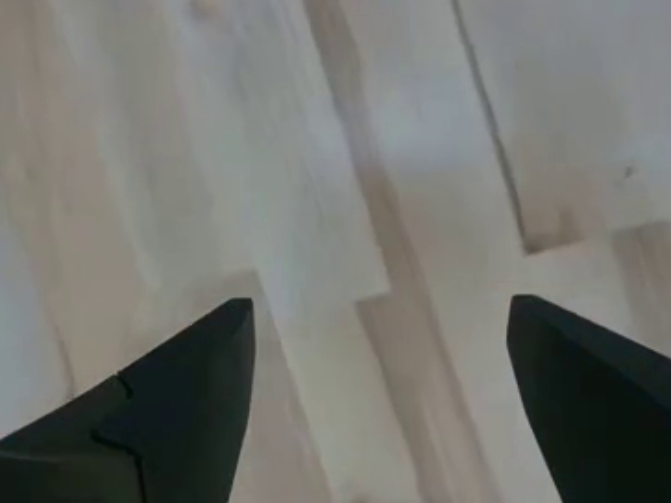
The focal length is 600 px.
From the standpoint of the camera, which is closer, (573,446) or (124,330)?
(573,446)

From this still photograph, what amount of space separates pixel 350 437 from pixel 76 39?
168 mm

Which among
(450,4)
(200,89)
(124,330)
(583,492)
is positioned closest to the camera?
(583,492)

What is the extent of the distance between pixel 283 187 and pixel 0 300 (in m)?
0.12

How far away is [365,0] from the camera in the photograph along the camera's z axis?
181 millimetres

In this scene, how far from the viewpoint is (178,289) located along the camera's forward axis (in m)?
0.21

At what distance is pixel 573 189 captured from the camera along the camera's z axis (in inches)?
6.98

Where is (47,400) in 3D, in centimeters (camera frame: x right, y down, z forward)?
(-11.3, 5.8, 23.7)

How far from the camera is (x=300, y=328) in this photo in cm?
20.6

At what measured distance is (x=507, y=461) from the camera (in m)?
0.20

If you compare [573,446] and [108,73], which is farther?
[108,73]

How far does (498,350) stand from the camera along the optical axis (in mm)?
192

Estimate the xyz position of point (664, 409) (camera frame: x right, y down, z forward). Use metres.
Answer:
(0.036, 0.017, 0.065)

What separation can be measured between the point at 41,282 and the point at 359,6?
0.506 feet

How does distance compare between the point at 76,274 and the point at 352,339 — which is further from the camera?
the point at 76,274

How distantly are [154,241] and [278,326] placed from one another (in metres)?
0.05

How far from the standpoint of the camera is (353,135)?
19.0cm

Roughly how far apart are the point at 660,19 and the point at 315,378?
0.500 ft

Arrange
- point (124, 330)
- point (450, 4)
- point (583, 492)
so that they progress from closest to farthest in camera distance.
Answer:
point (583, 492) → point (450, 4) → point (124, 330)

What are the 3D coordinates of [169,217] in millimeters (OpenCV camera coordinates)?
(-58, -12, 210)

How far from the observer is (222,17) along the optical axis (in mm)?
193

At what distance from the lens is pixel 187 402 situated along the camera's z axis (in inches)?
2.78

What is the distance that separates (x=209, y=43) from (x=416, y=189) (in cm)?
8.3
